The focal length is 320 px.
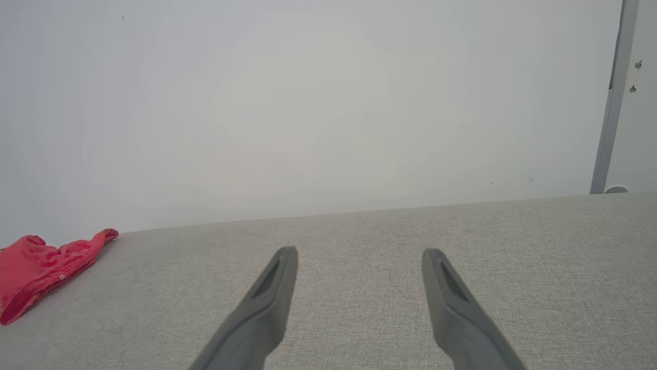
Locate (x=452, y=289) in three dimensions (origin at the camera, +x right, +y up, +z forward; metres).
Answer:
(0.035, -0.029, 0.085)

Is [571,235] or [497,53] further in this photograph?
[497,53]

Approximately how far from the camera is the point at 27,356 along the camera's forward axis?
1.067ft

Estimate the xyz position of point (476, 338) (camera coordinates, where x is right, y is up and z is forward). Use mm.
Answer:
(34, -35, 68)

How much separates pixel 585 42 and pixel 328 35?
371mm

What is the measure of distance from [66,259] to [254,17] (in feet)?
1.45

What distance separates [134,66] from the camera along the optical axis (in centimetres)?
57.7

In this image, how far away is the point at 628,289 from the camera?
0.725ft

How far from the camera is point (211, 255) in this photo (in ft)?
1.37

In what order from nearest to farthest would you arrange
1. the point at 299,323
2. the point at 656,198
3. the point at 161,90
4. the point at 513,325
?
the point at 513,325, the point at 299,323, the point at 656,198, the point at 161,90

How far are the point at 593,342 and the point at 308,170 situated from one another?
0.48m

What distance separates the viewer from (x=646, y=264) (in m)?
0.24

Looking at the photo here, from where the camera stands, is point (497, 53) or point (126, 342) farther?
point (497, 53)

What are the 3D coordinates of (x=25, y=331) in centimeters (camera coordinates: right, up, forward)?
(-34.3, -16.6, 36.6)

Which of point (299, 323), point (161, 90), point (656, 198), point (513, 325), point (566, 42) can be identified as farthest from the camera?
point (161, 90)

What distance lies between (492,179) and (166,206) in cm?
64.4

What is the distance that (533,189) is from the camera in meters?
0.52

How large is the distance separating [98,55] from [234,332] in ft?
2.23

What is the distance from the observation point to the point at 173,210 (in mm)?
696

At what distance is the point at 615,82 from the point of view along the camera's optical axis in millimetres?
468

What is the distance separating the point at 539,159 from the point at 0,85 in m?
1.01

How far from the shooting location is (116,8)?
1.779 ft

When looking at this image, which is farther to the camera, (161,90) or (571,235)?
(161,90)
